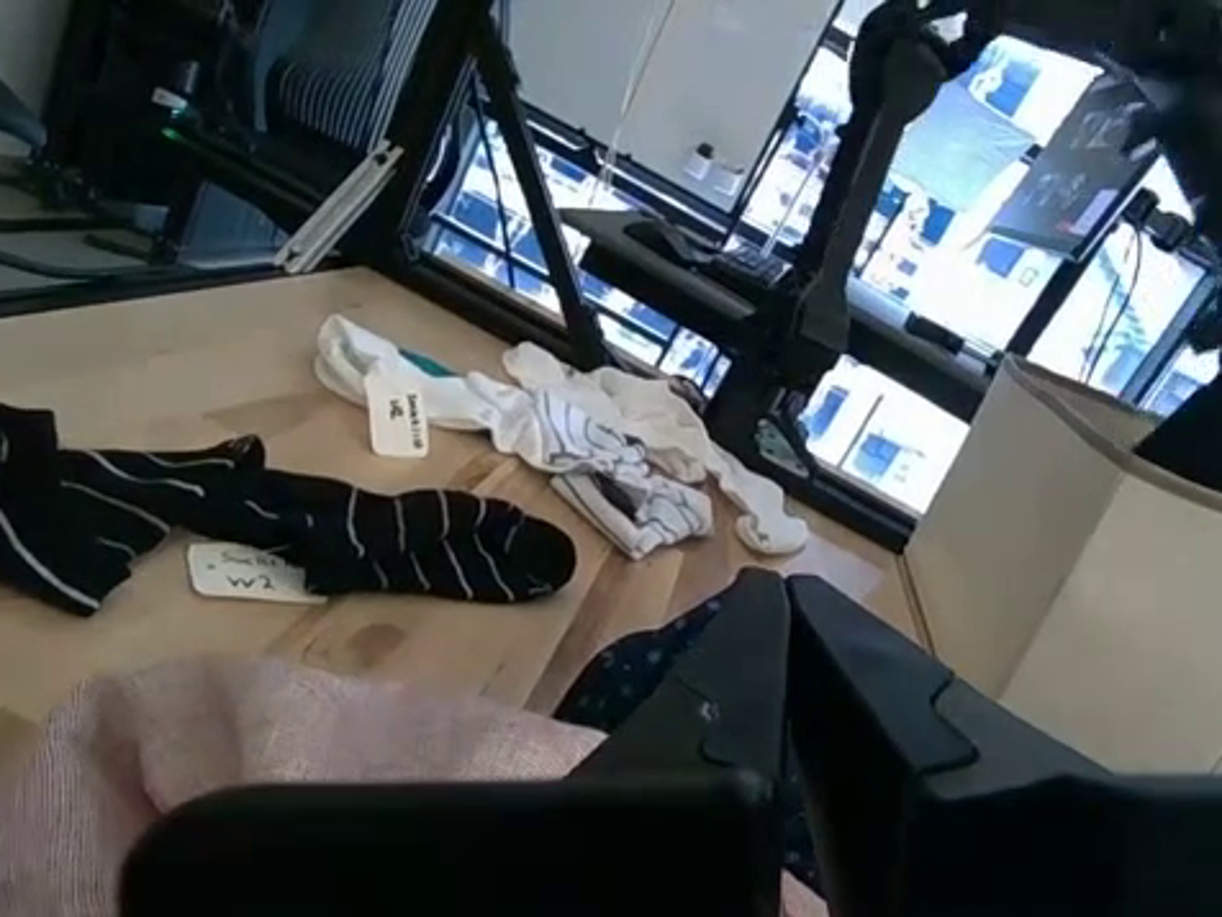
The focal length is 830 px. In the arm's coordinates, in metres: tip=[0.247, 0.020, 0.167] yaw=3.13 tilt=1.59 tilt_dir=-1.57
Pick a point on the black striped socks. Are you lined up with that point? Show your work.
Black striped socks: pixel (193, 517)
Spot straight below the gripper: below the picture
Gap right in the picture ≈ -0.162 m
Gap up in the picture ≈ 0.214 m
Picture right, in the arm's axes = (cos(yaw), sin(yaw)) = (cos(3.13), sin(3.13)) = (-1.000, 0.012)
Picture up, in the arm's axes = (-sin(yaw), cos(yaw)) = (-0.012, -1.000)
Move = gap right × picture right + gap up × picture up = -0.162 × (-1.000, 0.012) + 0.214 × (-0.012, -1.000) = (0.159, -0.216) m
Target = tip + move = (0.247, 0.020) + (0.159, -0.216) = (0.406, -0.196) m
Distance to move = √(0.159² + (-0.216)²) = 0.268 m
Lined up (within 0.02 m)? 0.268 ≥ 0.02, so no
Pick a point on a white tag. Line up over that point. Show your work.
White tag: pixel (237, 571)
Spot straight below the gripper: below the picture
Gap right in the picture ≈ -0.134 m
Gap up in the picture ≈ 0.200 m
Picture right, in the arm's axes = (cos(yaw), sin(yaw)) = (cos(3.13), sin(3.13)) = (-1.000, 0.012)
Picture up, in the arm's axes = (-sin(yaw), cos(yaw)) = (-0.012, -1.000)
Move = gap right × picture right + gap up × picture up = -0.134 × (-1.000, 0.012) + 0.200 × (-0.012, -1.000) = (0.132, -0.202) m
Target = tip + move = (0.247, 0.020) + (0.132, -0.202) = (0.379, -0.182) m
Distance to move = √(0.132² + (-0.202)²) = 0.241 m
Lined up already (within 0.02 m)? 0.241 ≥ 0.02, so no
